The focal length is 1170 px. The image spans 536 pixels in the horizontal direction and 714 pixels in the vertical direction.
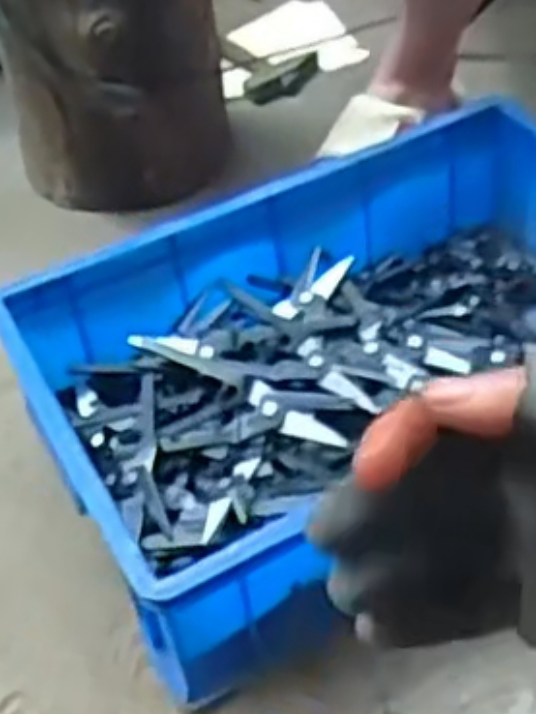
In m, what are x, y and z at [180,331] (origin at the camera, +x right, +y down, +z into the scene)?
(-0.077, -0.023, 1.035)

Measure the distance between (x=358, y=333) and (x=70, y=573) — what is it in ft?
1.12

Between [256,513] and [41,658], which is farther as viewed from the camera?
[41,658]

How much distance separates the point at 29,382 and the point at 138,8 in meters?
0.39

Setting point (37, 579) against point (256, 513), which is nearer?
point (256, 513)

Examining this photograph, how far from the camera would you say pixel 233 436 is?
946mm

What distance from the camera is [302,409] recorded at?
0.94 metres

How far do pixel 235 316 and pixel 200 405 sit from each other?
0.12 metres

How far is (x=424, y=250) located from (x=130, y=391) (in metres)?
0.33

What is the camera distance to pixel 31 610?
1.05m

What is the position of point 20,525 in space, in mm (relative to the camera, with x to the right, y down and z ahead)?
(-226, 153, 1090)

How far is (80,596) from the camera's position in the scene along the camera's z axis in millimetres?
1064

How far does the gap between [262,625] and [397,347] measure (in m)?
0.28

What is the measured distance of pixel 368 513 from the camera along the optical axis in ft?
0.96

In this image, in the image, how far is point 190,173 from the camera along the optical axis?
4.092 feet

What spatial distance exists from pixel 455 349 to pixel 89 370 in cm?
31.6

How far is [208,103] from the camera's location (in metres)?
1.21

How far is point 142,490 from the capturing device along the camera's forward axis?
0.93 meters

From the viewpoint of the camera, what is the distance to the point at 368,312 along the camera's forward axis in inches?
40.74

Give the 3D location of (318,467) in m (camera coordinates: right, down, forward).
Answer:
(0.040, 0.087, 0.936)
